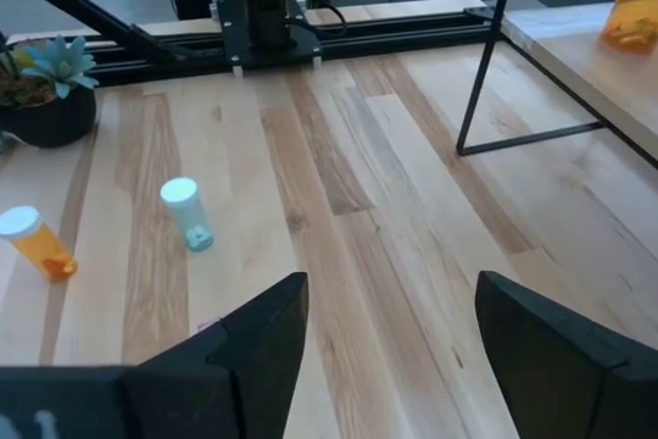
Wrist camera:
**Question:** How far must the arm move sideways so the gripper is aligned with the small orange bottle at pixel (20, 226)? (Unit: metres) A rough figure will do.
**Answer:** left: 0.24

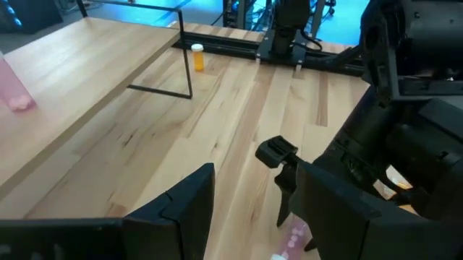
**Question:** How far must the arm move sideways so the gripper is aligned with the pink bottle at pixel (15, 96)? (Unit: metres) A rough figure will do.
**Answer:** left: 0.23

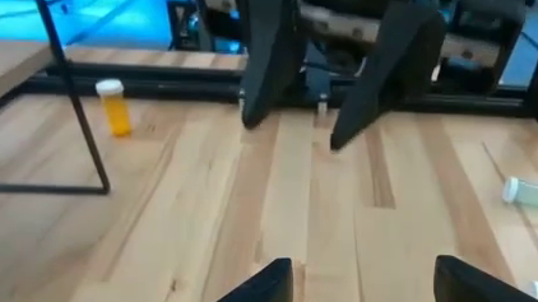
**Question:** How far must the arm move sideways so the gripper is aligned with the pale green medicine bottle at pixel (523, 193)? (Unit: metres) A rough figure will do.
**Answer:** right: 0.19

